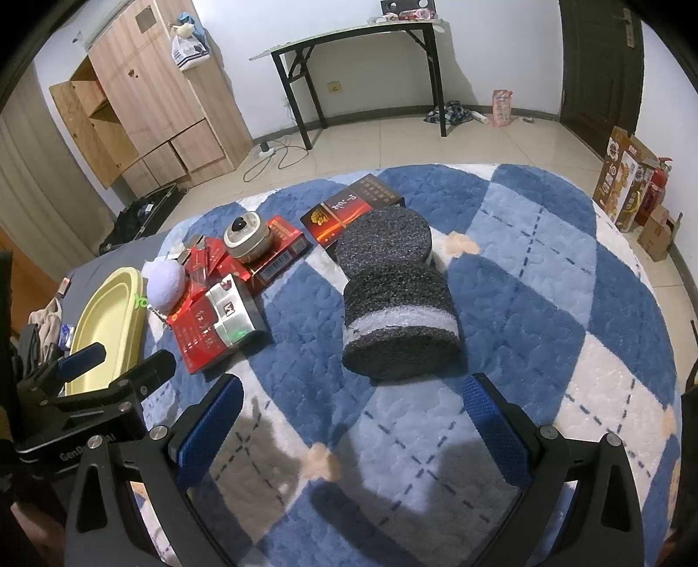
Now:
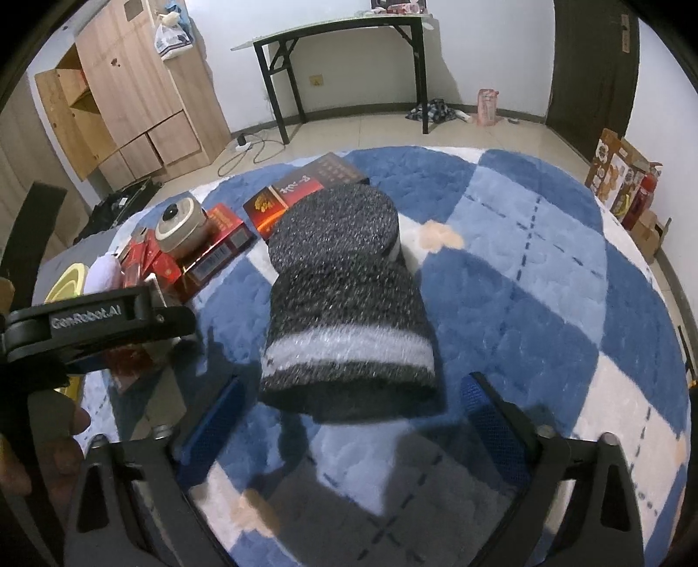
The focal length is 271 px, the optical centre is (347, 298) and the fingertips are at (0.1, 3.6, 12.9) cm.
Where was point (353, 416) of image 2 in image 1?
[402, 376]
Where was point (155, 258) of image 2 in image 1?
[219, 263]
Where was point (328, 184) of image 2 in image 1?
[372, 203]
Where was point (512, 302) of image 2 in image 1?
[515, 294]
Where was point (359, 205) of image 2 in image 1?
[403, 224]
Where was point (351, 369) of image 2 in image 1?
[411, 330]
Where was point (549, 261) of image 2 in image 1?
[546, 262]
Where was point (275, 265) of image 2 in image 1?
[343, 269]
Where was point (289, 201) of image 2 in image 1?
[341, 217]
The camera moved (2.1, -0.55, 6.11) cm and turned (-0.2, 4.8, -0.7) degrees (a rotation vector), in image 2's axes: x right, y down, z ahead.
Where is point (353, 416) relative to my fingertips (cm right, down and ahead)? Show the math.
Match in image 1: (402, 376)
Lens distortion: small
Corrected for the turn = (402, 376) rotated by (0.2, -4.8, 0.7) degrees = (378, 374)
Disparity in y = 374 - 416 = -42 px
Pixels from centre = 374 - 298 = 76 px
Depth = (focal length * move down - pixels from centre * move ahead) / disparity = (271 * (-0.55) - 76 * 6.11) / (-42) = (-149.05 - 464.36) / (-42) = -613.41 / (-42) = 14.6 cm
Right of the camera: about 0.4 cm
Down from the camera: about 6.8 cm
From the fingertips = (right, down, depth) - fingertips = (0.4, 6.8, 14.6) - (0.1, 3.6, 12.9) = (0.3, 3.2, 1.7) cm
Between the fingers? no
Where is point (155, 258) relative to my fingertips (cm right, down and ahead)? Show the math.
Match in image 1: (219, 263)
Lens distortion: too large to triangulate
Depth by eye: about 23.5 cm
Right of the camera: about -20.6 cm
Down from the camera: about -4.3 cm
From the fingertips = (right, down, depth) - fingertips = (-20.6, -4.3, 23.5) - (0.1, 3.6, 12.9) = (-20.7, -7.9, 10.6) cm
Between the fingers? no
